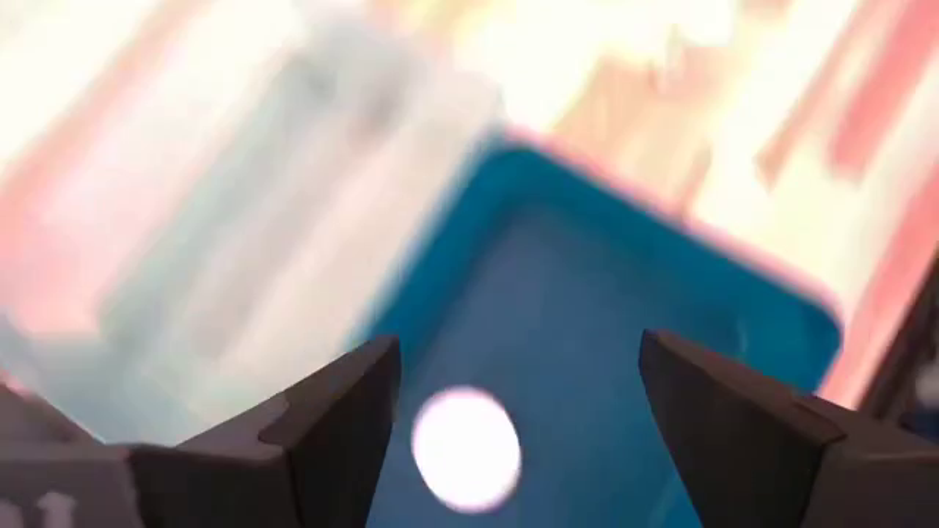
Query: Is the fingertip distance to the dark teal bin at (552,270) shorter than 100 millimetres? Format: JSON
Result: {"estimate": false}
